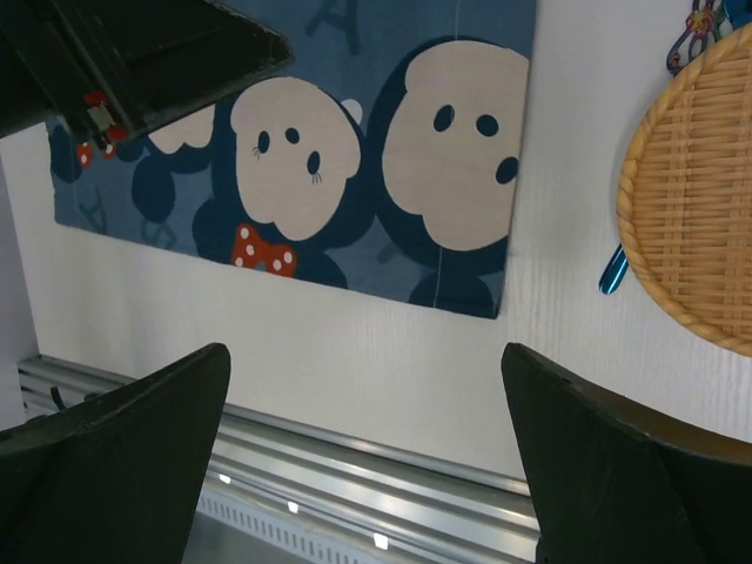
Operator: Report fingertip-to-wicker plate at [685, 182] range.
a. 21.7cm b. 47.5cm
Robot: a. 21.7cm
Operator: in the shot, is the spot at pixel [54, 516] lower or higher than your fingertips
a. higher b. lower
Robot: b. lower
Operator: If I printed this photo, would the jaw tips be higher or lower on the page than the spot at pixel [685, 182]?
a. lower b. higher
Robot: a. lower
